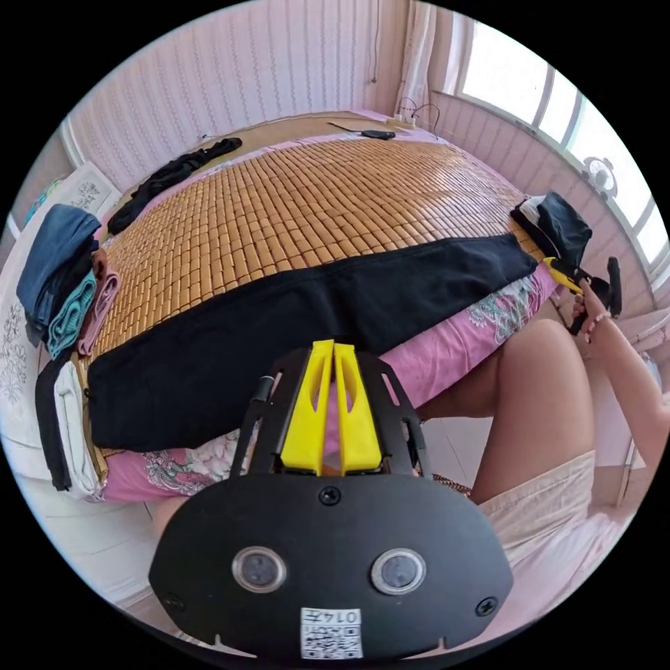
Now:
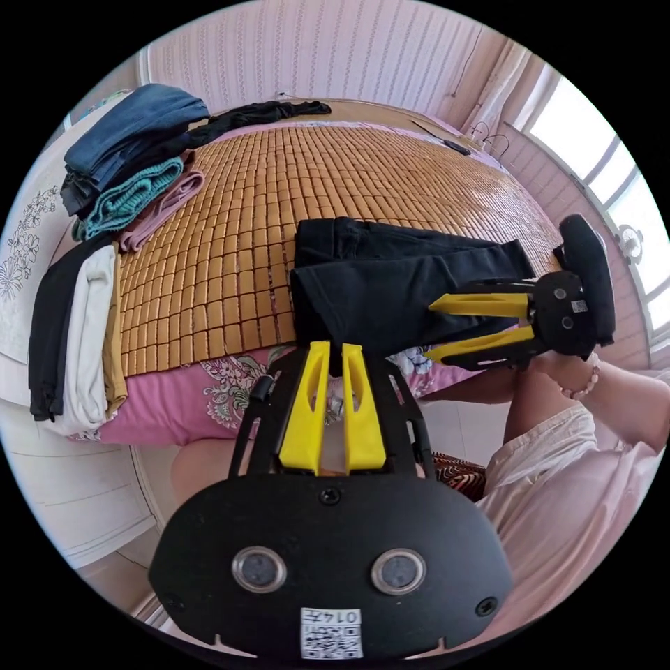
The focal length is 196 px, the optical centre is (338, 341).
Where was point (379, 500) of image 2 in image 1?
on the gripper
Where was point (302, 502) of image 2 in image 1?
on the gripper
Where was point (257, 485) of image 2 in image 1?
on the gripper
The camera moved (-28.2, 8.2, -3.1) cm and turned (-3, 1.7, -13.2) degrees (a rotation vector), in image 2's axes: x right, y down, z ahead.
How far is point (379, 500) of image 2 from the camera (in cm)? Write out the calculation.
Same point in image 1: it moves with the camera, so can't triangulate
Estimated depth ~ 4.5 cm
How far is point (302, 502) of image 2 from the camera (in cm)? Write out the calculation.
Same point in image 1: it moves with the camera, so can't triangulate
Estimated depth ~ 4.4 cm
